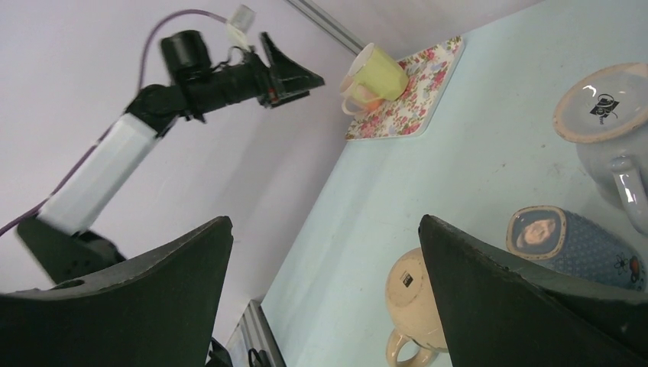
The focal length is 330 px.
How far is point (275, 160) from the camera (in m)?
0.852
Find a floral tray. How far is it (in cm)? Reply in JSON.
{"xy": [401, 118], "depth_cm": 66.2}
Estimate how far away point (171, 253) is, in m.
0.098
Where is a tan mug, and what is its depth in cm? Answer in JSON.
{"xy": [408, 288], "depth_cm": 31.0}
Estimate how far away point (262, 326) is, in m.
0.729
